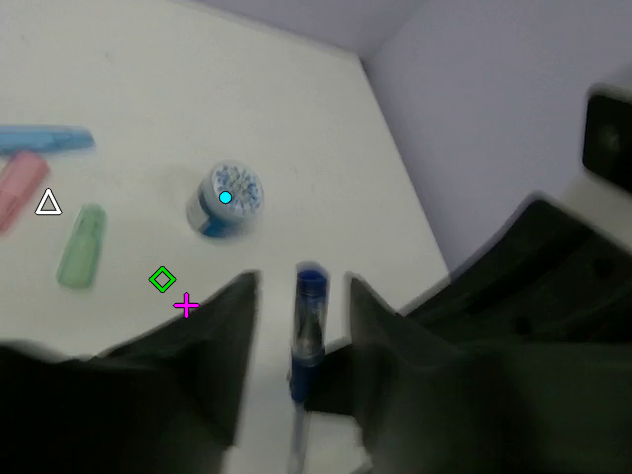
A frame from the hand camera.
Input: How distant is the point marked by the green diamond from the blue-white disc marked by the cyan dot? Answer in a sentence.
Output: That's roughly 10.7 centimetres.
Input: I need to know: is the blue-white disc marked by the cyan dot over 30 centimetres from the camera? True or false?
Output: true
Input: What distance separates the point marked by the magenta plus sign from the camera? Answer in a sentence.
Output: It's about 40.4 centimetres away.
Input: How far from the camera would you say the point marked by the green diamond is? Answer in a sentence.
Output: The depth is 40.0 centimetres.
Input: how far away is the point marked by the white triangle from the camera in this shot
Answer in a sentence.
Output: It's 36.3 centimetres away.
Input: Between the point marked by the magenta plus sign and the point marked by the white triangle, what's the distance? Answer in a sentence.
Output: That's roughly 16.2 centimetres.
